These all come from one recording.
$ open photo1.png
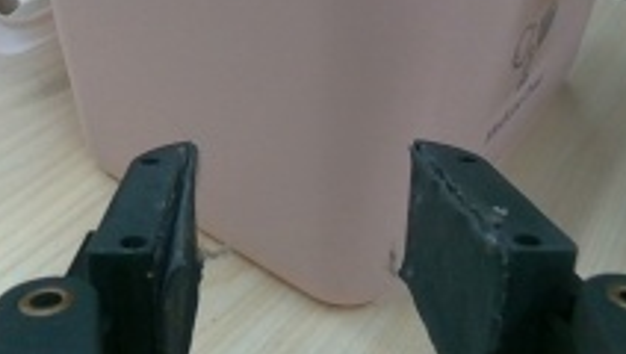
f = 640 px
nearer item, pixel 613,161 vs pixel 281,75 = pixel 281,75
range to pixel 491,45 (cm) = 19.1
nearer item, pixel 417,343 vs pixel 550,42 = pixel 417,343
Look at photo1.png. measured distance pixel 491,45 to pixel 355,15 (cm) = 6.2
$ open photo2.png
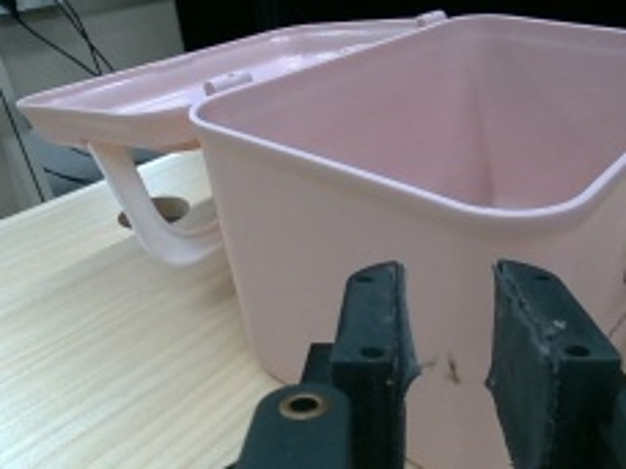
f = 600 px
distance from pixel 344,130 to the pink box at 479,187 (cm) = 13.5
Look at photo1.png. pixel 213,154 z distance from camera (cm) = 20.8
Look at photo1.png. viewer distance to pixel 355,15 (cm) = 14.6
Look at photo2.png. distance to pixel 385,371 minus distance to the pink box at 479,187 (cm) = -32.4
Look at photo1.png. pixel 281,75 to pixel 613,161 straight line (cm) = 18.5
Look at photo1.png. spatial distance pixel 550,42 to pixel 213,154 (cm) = 14.3
